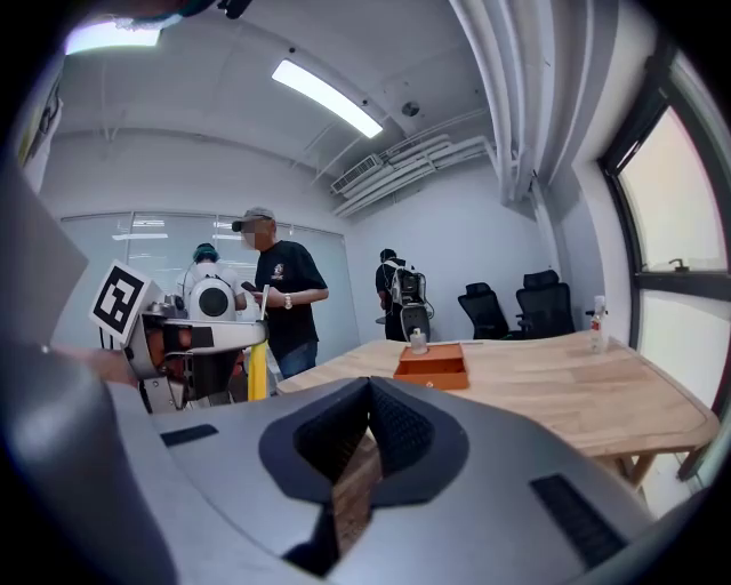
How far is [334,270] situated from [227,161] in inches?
94.46

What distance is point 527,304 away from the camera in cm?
121.3

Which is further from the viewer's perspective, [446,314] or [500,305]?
[446,314]

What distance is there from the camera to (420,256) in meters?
2.552

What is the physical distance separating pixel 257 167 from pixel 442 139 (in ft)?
8.732

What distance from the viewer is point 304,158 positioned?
222.6cm

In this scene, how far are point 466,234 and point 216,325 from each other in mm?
2605

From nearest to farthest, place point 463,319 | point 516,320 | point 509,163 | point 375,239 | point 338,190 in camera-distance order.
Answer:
point 509,163, point 516,320, point 463,319, point 338,190, point 375,239

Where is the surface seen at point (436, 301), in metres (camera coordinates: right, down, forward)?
(1.015, 0.139, 2.453)

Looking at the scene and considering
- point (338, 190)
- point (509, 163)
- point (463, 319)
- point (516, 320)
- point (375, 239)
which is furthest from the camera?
point (375, 239)

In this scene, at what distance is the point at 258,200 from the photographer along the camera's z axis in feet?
6.750

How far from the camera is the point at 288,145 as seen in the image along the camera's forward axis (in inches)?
75.91

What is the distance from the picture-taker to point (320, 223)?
281.8 cm

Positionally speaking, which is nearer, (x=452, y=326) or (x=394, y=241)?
(x=452, y=326)

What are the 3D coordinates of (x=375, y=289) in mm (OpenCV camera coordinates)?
(120, -37, 3069)

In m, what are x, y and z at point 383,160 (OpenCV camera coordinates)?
(0.222, -1.985, 2.232)

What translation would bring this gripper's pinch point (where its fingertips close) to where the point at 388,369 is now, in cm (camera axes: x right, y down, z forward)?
(9.6, 28.6, 60.2)

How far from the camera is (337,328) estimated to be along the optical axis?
2847 millimetres

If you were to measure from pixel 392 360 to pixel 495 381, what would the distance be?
471mm

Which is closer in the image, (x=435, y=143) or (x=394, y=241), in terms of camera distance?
(x=435, y=143)

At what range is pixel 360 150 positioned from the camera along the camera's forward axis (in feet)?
7.508

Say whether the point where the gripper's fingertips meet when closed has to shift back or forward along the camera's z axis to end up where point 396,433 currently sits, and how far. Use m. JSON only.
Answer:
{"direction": "back", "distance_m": 0.030}

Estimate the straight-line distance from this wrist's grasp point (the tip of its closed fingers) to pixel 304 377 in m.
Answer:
0.765

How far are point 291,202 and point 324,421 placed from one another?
3042 mm

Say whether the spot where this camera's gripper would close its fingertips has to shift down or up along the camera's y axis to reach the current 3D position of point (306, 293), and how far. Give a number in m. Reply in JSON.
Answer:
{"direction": "up", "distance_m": 0.046}

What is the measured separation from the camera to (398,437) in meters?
0.076

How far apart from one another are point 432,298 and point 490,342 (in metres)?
1.767
